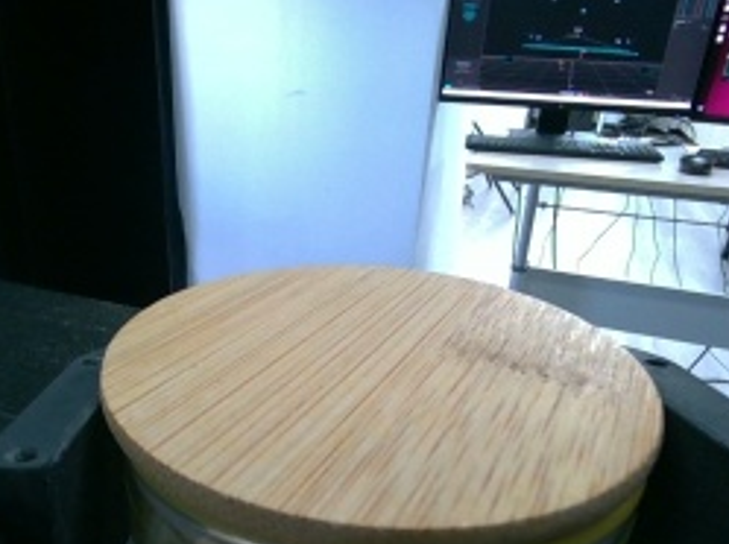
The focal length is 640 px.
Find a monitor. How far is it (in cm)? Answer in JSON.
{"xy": [557, 54], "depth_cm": 154.7}
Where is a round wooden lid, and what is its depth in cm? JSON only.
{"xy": [376, 413], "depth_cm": 6.9}
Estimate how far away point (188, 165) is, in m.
1.851
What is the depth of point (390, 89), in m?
1.619
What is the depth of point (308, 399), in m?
0.071
